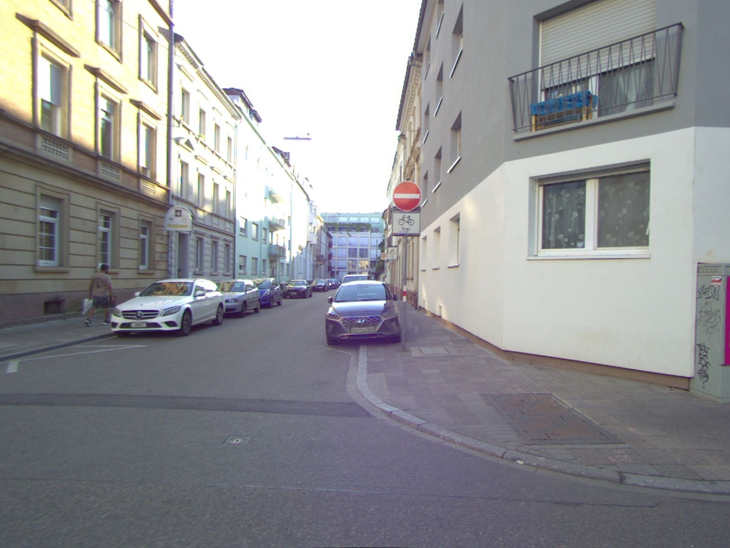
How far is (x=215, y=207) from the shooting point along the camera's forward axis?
28.3 meters

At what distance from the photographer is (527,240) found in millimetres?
7716

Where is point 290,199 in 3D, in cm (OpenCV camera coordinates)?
(-907, -874, 5518)

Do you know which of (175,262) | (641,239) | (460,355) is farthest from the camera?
(175,262)

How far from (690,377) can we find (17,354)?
11.2 metres

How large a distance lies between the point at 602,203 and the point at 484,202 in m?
2.29

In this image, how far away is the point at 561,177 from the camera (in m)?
7.45

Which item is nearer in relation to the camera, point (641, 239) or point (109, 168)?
point (641, 239)

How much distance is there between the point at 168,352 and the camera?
860cm

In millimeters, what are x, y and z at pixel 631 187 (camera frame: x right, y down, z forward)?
(4033, -1256, 6803)

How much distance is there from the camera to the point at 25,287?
40.9 feet

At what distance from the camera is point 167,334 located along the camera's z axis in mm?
11150

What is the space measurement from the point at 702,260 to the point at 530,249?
2.45 m

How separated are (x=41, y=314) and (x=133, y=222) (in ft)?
20.1

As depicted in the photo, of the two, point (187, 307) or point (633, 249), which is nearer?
point (633, 249)

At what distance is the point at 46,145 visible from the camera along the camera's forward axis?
13.2 meters

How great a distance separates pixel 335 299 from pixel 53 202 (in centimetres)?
982

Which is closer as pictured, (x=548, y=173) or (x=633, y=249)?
(x=633, y=249)

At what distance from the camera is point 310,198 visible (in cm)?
7016

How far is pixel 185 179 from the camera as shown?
76.0ft

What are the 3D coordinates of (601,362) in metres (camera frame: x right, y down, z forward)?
(3.58, 1.28, 6.79)

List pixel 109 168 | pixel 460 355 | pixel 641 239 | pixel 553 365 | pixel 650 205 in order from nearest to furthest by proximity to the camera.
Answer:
pixel 650 205
pixel 641 239
pixel 553 365
pixel 460 355
pixel 109 168

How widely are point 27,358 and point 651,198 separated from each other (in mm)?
10480
